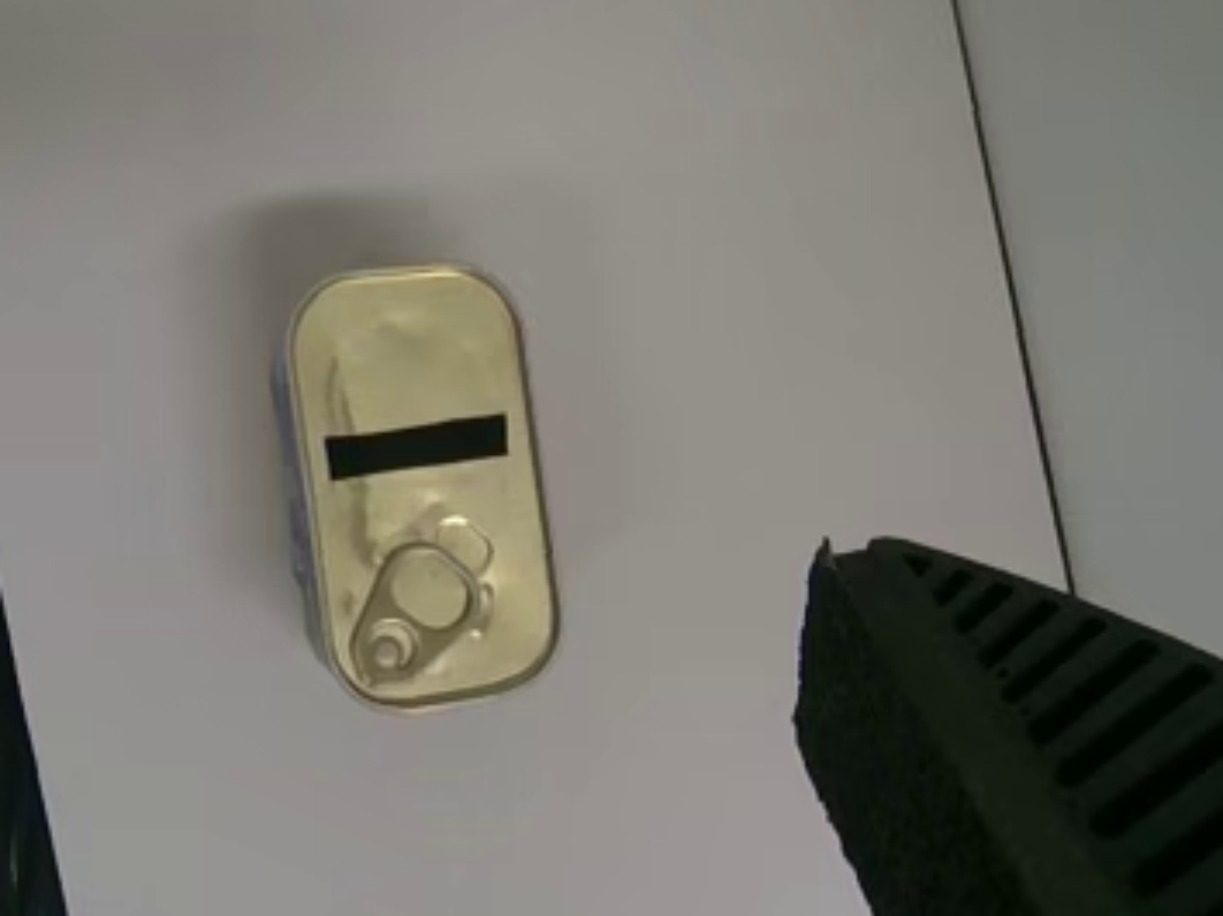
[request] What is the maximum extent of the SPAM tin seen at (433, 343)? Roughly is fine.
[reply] 10 cm
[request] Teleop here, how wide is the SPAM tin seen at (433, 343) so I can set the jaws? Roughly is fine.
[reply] 6 cm
